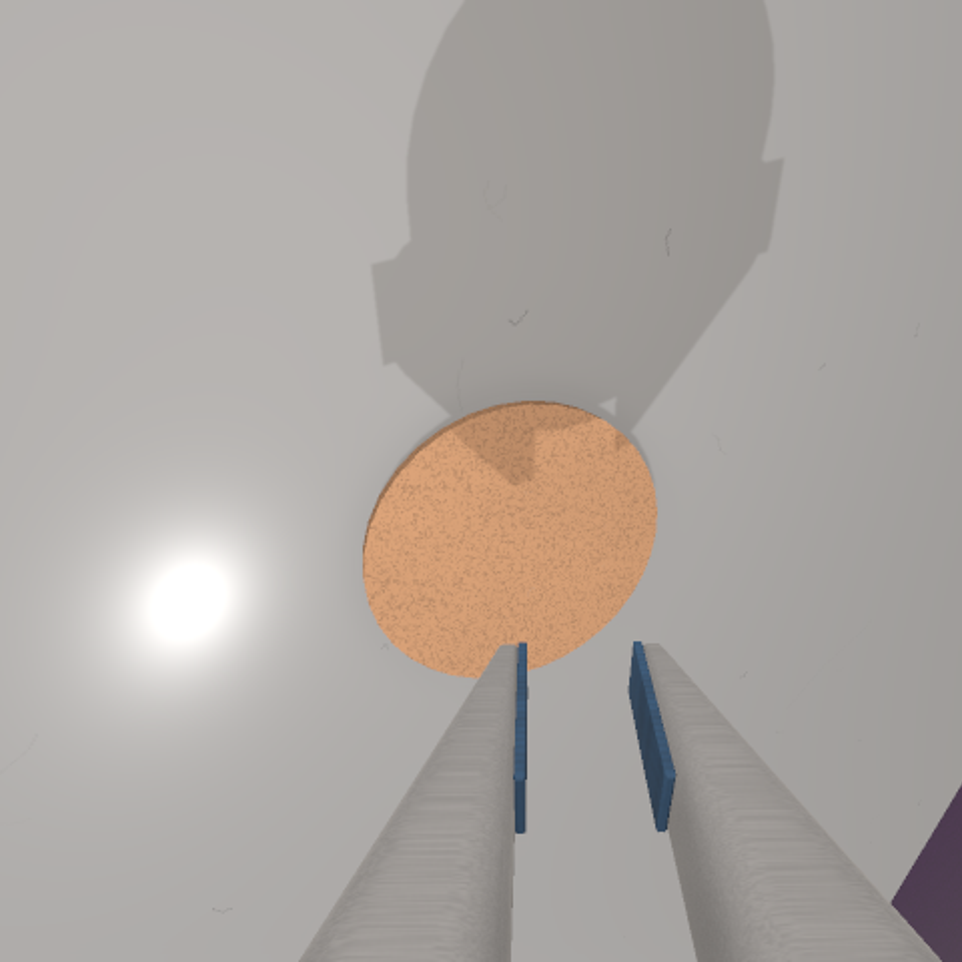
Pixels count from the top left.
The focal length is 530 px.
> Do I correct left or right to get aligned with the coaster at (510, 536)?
Hmm, left.
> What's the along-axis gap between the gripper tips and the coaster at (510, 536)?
50 millimeters.
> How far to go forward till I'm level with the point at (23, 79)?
27 millimeters ahead.
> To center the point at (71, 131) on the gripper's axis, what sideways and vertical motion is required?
Adjust 96 millimeters to the left and 107 millimeters up.
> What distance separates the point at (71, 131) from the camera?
Its depth is about 99 millimeters.
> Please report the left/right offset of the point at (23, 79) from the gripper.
Best guess: 101 millimeters to the left.
